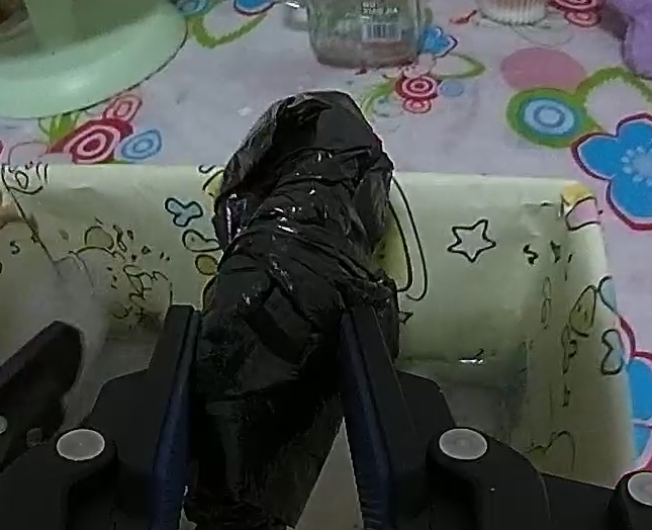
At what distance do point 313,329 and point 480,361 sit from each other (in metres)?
0.12

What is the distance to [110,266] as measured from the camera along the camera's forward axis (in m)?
0.21

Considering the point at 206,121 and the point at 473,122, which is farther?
the point at 206,121

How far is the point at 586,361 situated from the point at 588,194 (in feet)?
0.16

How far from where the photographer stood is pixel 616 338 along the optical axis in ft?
0.42

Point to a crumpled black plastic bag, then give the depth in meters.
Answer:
(304,205), 0.121 meters

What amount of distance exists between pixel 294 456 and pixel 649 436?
0.516ft

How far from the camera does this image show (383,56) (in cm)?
37.4

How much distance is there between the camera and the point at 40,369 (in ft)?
0.43

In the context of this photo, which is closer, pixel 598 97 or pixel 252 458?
pixel 252 458

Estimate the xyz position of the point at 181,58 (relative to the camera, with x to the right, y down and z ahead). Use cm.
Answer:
(-10.3, -14.7, 42.2)

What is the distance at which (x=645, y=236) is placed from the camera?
0.887 feet

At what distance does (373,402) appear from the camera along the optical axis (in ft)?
0.30

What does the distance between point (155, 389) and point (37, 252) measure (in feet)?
0.45

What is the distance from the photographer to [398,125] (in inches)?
13.50

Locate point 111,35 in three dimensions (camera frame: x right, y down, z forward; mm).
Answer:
(-156, -165, 413)

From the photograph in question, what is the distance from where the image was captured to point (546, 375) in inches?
6.22

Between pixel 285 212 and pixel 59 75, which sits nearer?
pixel 285 212
